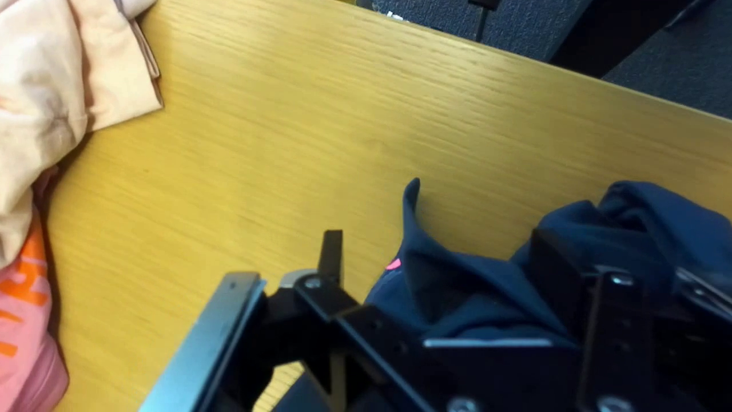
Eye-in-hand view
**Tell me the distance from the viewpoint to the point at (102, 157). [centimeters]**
27.5

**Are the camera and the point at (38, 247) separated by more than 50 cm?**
nope

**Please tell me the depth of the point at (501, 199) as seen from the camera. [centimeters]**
22.4

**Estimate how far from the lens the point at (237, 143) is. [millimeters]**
255

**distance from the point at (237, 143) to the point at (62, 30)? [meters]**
0.121

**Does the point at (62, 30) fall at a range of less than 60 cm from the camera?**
yep

